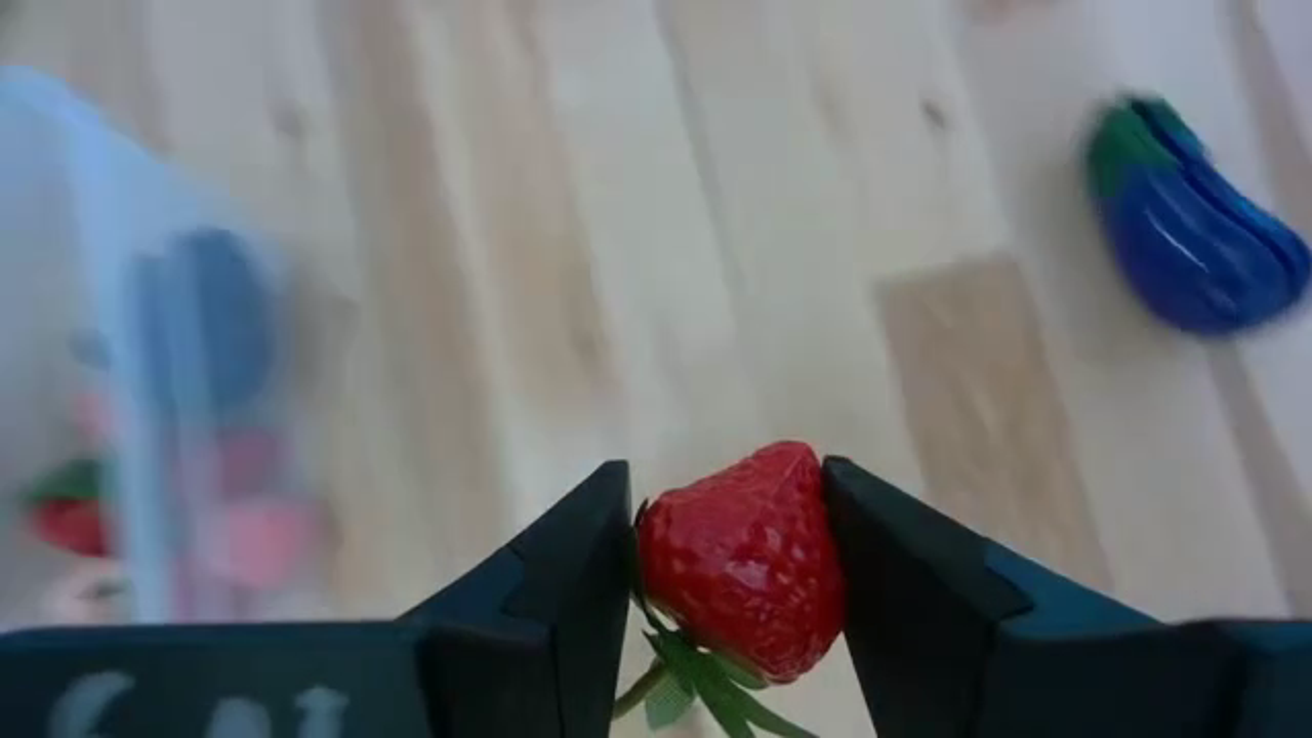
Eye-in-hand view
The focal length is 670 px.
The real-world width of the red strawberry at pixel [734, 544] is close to 2.6 cm.
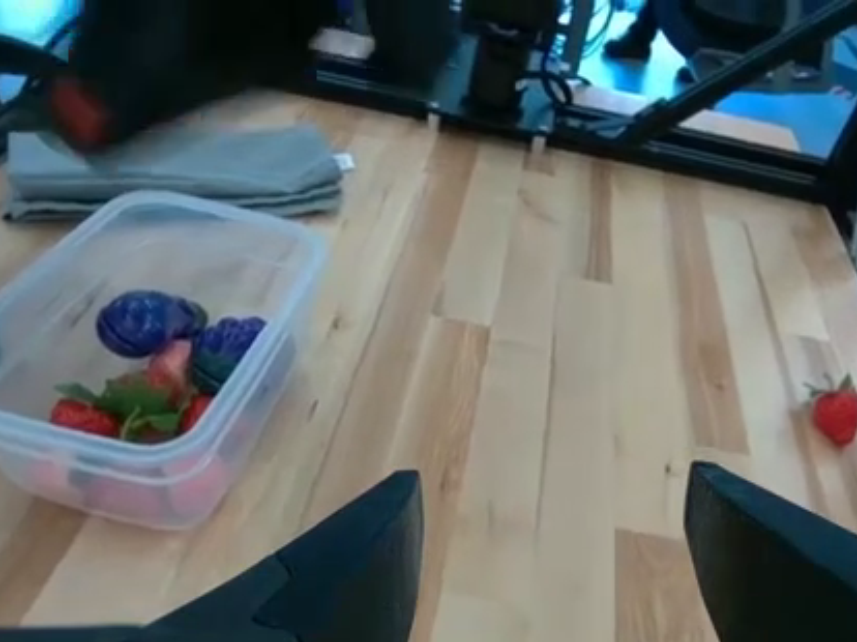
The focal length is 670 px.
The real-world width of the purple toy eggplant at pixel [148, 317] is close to 3.5 cm.
